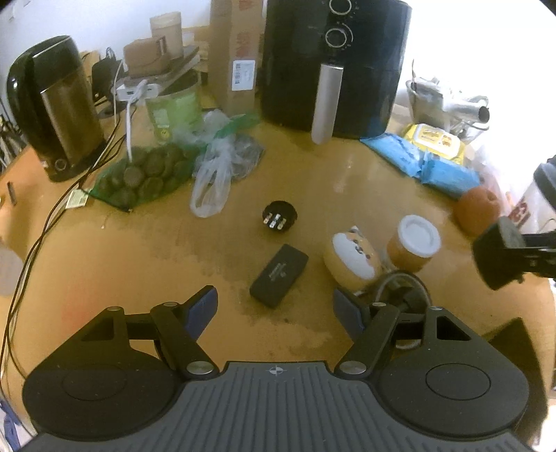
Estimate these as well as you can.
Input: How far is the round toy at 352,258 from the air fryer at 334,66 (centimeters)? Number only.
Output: 25.9
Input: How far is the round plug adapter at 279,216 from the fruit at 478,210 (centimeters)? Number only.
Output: 29.3
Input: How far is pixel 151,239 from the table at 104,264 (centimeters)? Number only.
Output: 7.1
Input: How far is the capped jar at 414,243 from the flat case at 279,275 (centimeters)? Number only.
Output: 14.3
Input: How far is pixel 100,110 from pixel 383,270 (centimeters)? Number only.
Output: 75.4
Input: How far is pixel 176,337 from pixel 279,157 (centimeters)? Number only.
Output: 36.3
